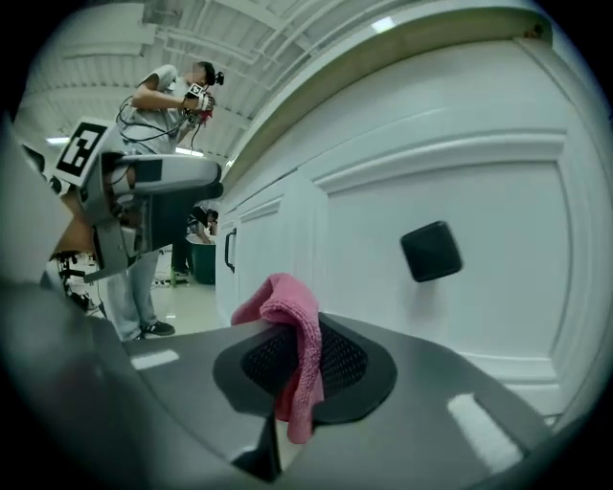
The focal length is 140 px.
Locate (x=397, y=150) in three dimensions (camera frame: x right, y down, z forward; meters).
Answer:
(0.067, -0.069, 0.088)

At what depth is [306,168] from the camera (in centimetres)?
16.5

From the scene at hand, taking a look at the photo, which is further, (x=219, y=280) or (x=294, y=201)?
(x=219, y=280)

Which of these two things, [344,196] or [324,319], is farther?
[344,196]

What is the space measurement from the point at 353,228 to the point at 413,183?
0.059 m

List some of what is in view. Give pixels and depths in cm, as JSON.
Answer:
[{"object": "cloth", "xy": [310, 346], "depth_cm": 8.3}, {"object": "knob", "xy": [431, 250], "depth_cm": 6.7}]

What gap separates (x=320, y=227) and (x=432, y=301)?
0.116 meters

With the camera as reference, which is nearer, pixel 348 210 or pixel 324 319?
pixel 324 319

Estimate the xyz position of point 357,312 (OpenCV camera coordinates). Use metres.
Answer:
(0.043, 0.061, 0.116)

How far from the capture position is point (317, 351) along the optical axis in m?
0.084

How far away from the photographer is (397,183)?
0.307ft

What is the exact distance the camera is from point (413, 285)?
0.086m

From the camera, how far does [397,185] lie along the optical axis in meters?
0.094

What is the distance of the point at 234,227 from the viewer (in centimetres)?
40.5

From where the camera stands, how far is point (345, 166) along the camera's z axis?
12.3 cm

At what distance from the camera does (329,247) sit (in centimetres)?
14.2

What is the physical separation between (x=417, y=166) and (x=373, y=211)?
0.048 metres
